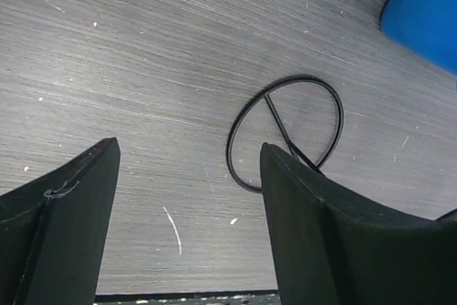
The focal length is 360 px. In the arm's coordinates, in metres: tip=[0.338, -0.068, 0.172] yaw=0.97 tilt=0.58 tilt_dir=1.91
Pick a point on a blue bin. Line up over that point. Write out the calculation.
Blue bin: at (436, 10)
Spot straight below the gripper: (117, 48)
Gap right in the picture ≈ 0.260 m
Gap up in the picture ≈ 0.028 m
Picture right, in the arm's axes = (cos(yaw), sin(yaw)) = (cos(0.97), sin(0.97)) = (0.565, 0.825)
Picture up, in the arm's axes = (-sin(yaw), cos(yaw)) = (-0.825, 0.565)
Move = gap right × picture right + gap up × picture up = 0.260 × (0.565, 0.825) + 0.028 × (-0.825, 0.565) = (0.124, 0.230) m
Goal = tip + move = (0.338, -0.068) + (0.124, 0.230) = (0.462, 0.162) m
Distance to move = √(0.124² + 0.230²) = 0.261 m
Already lined up (within 0.02 m)? 0.261 ≥ 0.02, so no
